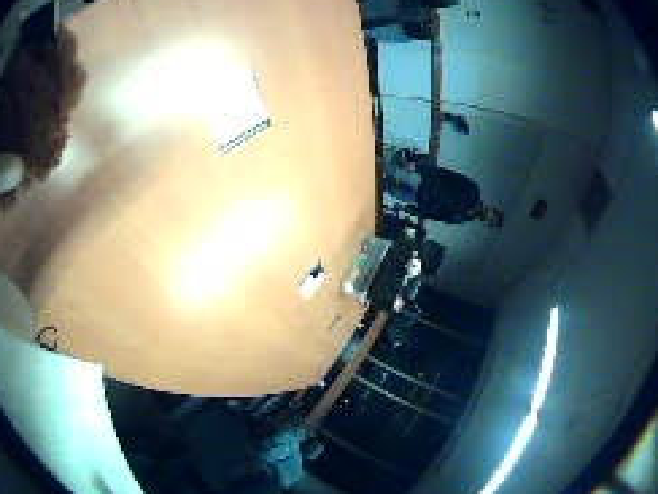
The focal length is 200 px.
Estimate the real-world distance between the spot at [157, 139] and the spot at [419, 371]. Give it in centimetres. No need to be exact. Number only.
515

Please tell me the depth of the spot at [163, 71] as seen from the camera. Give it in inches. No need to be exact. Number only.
8

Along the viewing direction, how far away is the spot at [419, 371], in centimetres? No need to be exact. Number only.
387

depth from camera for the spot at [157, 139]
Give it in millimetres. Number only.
257

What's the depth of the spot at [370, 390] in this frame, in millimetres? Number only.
3569

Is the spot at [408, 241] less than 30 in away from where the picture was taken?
no

